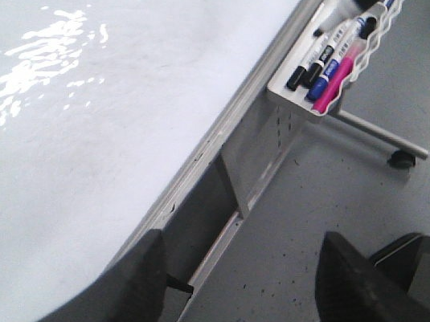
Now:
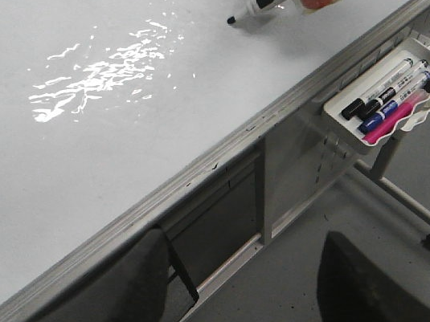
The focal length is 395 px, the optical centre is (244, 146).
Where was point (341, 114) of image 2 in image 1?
[286, 86]
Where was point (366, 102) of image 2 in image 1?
[307, 68]
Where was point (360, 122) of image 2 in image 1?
[306, 90]
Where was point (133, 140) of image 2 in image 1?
[77, 215]
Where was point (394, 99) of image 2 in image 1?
[333, 58]
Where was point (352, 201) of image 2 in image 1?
[317, 140]
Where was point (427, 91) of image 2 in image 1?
[364, 39]
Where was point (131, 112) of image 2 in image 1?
[66, 189]
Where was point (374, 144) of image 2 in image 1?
[324, 112]
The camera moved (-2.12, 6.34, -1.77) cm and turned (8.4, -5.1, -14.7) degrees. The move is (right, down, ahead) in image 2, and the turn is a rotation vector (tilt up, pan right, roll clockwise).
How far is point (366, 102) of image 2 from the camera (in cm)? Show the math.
Same point in image 1: (307, 68)
Lens distortion: small
With the camera's turn undone = (307, 68) rotated by (-8.4, 5.1, 14.7) degrees = (353, 148)
Parallax in y = 148 - 102 = 46 px
Pixels from centre = 148 - 146 = 2 px
Depth = (focal length · move down - pixels from centre · move ahead) / parallax = (395 · 6.34 - 2 · (-1.77)) / 46 = (2504.3 - (-3.54)) / 46 = 2507.84 / 46 = 54.5 cm
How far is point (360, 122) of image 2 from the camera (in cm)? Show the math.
Same point in image 1: (306, 90)
Lens distortion: small
With the camera's turn undone = (306, 90) rotated by (-8.4, 5.1, 14.7) degrees = (347, 169)
Parallax in y = 169 - 122 = 47 px
Pixels from centre = 169 - 146 = 23 px
Depth = (focal length · move down - pixels from centre · move ahead) / parallax = (395 · 6.34 - 23 · (-1.77)) / 47 = (2504.3 - (-40.71)) / 47 = 2545.01 / 47 = 54.1 cm
